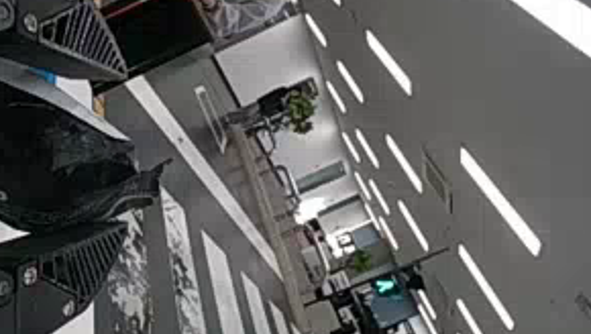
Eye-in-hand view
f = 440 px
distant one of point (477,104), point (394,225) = Point (394,225)
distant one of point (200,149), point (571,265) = Point (200,149)
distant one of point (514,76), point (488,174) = Point (488,174)
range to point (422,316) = 1003 cm
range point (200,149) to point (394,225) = 459 cm
